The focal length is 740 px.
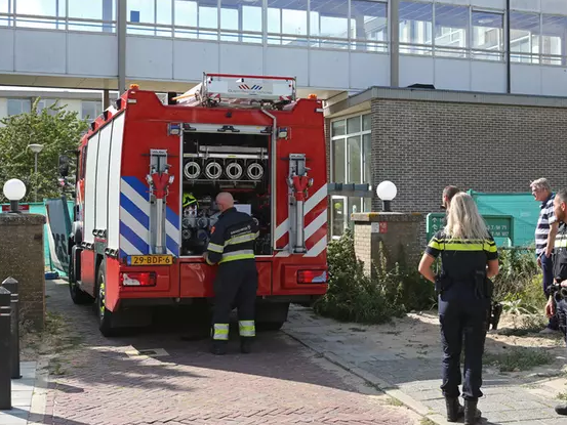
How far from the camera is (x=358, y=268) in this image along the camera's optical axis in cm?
1109

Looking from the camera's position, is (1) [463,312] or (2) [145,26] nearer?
(1) [463,312]

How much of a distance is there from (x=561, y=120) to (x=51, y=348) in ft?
61.1

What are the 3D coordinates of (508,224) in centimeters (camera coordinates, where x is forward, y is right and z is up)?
(1238, 373, -20)

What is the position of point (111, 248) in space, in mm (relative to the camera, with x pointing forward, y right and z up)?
(8522, -1986, -413)

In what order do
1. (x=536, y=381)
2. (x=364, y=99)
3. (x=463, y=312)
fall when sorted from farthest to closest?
(x=364, y=99) → (x=536, y=381) → (x=463, y=312)

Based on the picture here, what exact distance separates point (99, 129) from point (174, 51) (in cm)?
1237

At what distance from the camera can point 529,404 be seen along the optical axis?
19.9ft

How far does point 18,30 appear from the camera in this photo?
20367 millimetres

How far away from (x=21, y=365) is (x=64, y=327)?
250 cm

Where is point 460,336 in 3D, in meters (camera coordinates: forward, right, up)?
(5.64, 1.34, -0.94)

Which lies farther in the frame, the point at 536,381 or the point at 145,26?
the point at 145,26

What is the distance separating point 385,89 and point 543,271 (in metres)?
12.5

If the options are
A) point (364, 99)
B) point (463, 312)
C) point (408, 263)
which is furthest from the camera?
point (364, 99)

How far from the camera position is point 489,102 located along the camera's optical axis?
2170 cm

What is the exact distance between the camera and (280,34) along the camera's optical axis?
22.9 m

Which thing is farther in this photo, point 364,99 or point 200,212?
point 364,99

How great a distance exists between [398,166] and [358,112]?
8.06 feet

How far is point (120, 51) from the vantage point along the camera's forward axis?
69.1ft

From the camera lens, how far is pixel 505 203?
1342cm

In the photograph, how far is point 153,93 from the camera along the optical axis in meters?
8.13

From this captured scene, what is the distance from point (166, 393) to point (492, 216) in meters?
7.54

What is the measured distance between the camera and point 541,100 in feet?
73.2
